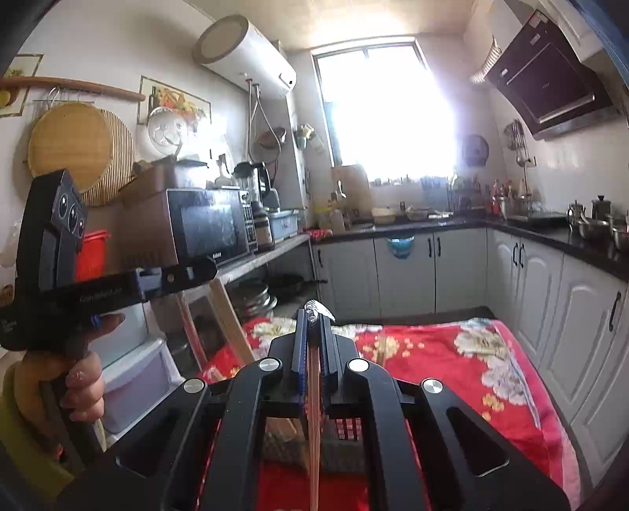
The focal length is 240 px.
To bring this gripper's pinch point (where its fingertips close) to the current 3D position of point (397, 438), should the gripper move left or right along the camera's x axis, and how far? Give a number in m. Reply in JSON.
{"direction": "right", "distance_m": 0.021}

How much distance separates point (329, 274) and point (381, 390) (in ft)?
5.409

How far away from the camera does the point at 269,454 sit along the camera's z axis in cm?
26.9

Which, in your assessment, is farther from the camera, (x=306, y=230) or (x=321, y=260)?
(x=306, y=230)

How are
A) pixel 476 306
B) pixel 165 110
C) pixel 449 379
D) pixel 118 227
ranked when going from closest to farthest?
pixel 449 379
pixel 118 227
pixel 165 110
pixel 476 306

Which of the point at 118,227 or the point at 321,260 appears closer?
the point at 118,227

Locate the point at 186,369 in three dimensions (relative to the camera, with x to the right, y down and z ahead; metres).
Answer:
(-0.485, 0.429, 0.766)

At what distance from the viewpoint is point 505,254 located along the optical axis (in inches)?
43.47

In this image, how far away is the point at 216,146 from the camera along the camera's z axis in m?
1.305

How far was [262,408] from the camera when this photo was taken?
6.6 centimetres

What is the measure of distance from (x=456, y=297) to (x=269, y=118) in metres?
2.048

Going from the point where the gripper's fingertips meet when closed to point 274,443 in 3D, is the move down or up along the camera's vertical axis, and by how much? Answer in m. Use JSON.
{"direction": "down", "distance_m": 0.212}

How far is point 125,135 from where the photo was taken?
0.653 m

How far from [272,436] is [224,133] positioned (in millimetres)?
1653

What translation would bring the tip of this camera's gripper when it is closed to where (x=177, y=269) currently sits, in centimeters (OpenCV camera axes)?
(-9.4, -2.9, 1.8)

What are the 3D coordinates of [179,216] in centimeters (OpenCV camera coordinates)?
(-37.9, -11.8, 60.6)

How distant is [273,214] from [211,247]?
593mm

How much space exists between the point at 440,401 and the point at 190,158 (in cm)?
76.9

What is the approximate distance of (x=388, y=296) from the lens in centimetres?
162.8

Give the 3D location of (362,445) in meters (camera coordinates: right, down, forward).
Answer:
(0.056, 0.211, 0.208)

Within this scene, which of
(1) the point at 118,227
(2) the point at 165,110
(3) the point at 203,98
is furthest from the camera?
(3) the point at 203,98

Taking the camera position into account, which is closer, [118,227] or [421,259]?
[118,227]

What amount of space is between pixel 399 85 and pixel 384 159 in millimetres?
835

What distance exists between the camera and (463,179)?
1.689 metres

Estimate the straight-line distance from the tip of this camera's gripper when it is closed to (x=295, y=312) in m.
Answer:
1.157

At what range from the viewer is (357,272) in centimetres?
164.8

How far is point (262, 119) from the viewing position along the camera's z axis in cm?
169.4
